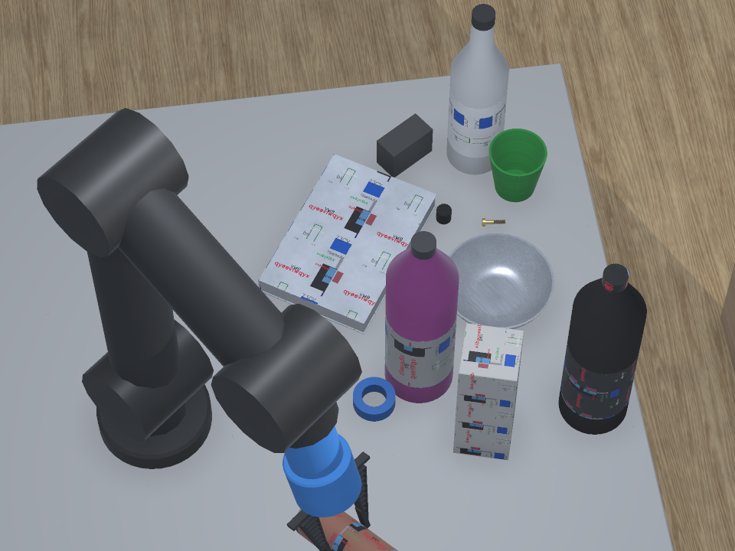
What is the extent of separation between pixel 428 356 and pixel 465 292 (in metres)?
0.205

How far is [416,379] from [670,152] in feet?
4.513

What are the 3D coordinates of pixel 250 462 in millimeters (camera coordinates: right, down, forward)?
(-147, 235, 2734)

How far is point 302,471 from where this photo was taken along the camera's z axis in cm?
240.1

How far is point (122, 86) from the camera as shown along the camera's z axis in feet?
13.269

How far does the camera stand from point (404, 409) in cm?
277.4

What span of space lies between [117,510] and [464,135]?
67.9 centimetres

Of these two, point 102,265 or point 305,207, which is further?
point 305,207

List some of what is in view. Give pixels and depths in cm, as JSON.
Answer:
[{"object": "box", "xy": [487, 390], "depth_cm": 259.3}, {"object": "bottle", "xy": [602, 352], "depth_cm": 258.0}]

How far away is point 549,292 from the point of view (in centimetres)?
282.4

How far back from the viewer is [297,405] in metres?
2.269

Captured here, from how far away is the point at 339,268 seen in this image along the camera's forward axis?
2.856 metres

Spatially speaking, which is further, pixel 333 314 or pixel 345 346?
pixel 333 314

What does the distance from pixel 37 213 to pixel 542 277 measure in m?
0.686

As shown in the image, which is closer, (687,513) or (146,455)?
(146,455)

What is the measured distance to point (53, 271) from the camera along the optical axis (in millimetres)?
2886

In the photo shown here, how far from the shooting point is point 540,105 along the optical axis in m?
3.029

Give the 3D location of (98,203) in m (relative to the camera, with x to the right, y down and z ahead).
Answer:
(-0.278, -0.075, 2.251)
